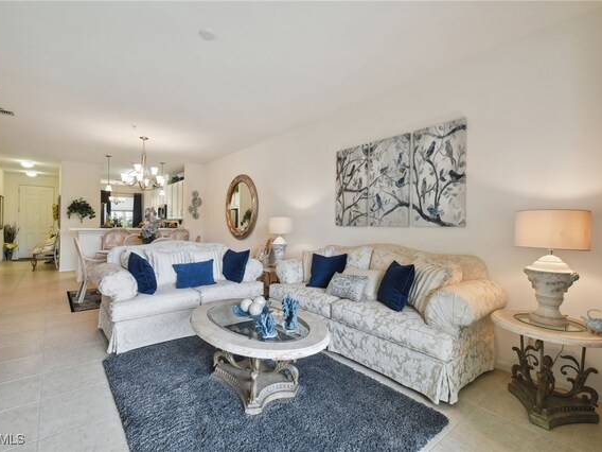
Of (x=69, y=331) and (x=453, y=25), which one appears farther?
(x=69, y=331)

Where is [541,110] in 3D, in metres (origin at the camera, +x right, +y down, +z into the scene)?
(1.86, -0.89, 2.43)

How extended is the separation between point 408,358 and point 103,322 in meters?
2.97

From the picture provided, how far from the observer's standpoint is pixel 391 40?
8.22 feet

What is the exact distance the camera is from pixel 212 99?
11.9 feet

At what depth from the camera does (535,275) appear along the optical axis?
2.03 meters

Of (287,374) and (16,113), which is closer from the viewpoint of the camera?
(287,374)

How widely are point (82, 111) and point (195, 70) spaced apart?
6.96ft

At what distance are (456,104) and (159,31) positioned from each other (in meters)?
2.67

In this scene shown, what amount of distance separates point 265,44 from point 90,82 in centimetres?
201

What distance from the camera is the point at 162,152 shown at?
6208 millimetres

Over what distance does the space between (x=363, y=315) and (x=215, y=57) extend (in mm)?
2606

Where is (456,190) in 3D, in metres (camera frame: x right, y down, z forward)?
(1.44, -0.33, 2.88)

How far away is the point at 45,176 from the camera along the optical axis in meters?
9.18

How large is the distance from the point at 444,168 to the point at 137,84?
10.8 ft

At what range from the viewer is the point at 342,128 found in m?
3.99

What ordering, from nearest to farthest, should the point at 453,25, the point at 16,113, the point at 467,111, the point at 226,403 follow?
the point at 226,403
the point at 453,25
the point at 467,111
the point at 16,113

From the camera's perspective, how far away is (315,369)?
8.08 feet

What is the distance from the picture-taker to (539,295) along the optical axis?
205cm

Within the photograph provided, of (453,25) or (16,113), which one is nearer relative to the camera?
(453,25)

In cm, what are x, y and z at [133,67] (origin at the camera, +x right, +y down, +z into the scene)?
(-162, -152, 285)

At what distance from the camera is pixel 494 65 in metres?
2.68

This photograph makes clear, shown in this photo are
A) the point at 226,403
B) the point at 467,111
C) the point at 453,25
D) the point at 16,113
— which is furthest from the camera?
the point at 16,113
